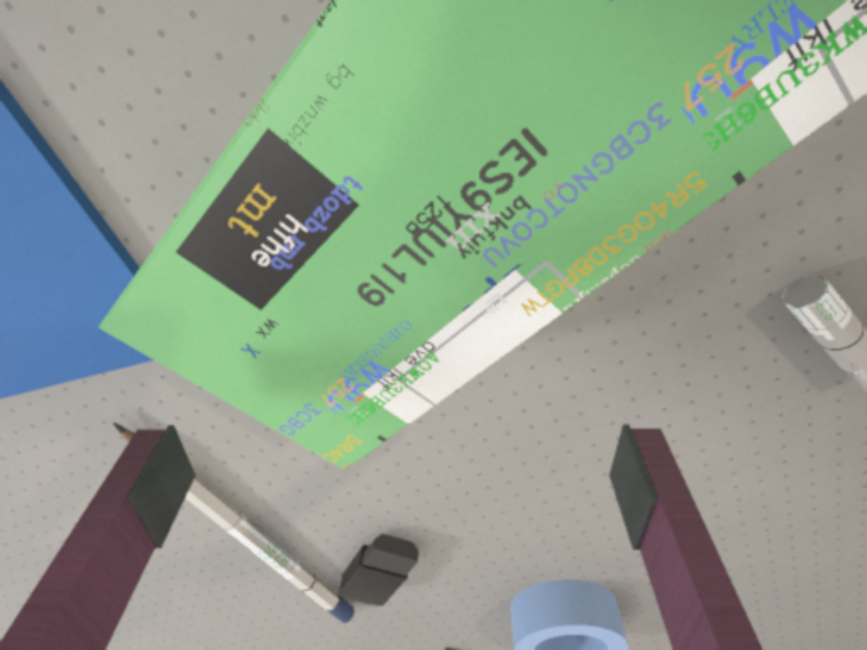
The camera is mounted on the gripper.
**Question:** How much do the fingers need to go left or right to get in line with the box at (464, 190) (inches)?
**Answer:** right 0.4in

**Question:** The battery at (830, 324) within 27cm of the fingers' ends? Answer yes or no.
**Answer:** yes

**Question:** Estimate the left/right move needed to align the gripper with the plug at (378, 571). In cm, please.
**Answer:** left 1.7cm

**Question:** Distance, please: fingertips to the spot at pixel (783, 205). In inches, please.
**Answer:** 4.3in

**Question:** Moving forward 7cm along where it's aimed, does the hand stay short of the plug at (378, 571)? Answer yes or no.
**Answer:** no

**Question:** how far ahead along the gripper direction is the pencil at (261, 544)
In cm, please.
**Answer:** 5.6cm

